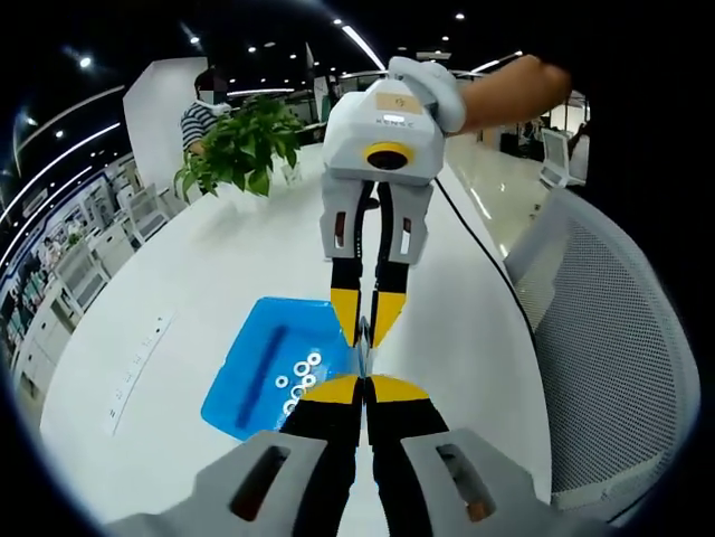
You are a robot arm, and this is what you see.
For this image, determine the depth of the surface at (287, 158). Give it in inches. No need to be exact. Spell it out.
twenty-three inches
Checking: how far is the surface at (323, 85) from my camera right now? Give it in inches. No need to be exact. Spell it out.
fifty-seven inches
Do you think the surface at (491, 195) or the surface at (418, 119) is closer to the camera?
the surface at (418, 119)
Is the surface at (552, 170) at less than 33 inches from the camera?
no
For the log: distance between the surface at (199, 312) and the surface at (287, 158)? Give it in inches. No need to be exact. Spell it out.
eighteen inches
